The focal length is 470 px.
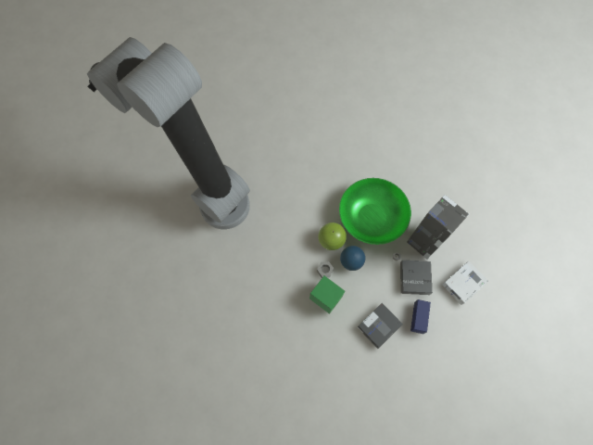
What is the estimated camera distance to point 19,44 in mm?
1521

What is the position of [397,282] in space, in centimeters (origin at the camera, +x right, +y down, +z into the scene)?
(27.1, 15.9, 124.9)

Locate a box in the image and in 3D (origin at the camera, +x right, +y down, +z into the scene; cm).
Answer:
(436, 226), at (32.9, 1.0, 109.8)

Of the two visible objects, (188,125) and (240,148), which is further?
(240,148)

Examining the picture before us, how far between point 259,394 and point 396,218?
0.59 meters

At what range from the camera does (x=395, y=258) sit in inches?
49.65

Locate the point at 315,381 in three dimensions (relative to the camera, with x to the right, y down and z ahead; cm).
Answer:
(4.7, 39.4, 116.0)

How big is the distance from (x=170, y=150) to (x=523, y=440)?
1.20 m

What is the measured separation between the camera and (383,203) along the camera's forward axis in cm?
132.2

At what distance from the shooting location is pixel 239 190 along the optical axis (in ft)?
3.97

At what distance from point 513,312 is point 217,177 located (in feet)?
2.74

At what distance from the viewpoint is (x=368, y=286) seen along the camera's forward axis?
1.25 metres

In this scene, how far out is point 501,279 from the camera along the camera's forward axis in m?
1.25

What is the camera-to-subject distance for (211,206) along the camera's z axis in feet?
3.86

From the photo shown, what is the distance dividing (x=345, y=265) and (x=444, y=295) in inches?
10.87

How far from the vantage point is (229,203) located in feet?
3.94

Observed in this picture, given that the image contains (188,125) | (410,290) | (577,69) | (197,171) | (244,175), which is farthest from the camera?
(577,69)

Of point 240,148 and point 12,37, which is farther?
point 12,37
